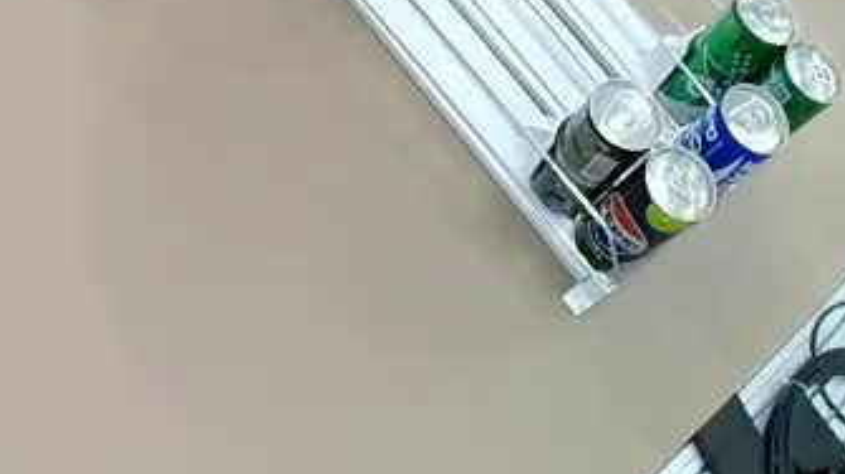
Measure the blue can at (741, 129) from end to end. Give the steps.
Actual span ≈ 6.2 cm
Edges: (705, 160), (775, 101)
Span in the image = √((775 - 705)² + (160 - 101)²) = 92 px
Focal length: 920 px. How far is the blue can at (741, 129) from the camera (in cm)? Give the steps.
Depth = focal length · actual span / span in the image = 920 · 6.2 / 92 = 62.0 cm
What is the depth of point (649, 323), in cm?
67.5
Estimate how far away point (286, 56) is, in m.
0.64
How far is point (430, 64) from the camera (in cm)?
66.9
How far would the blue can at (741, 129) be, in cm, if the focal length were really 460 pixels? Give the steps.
Depth = focal length · actual span / span in the image = 460 · 6.2 / 92 = 31.0 cm
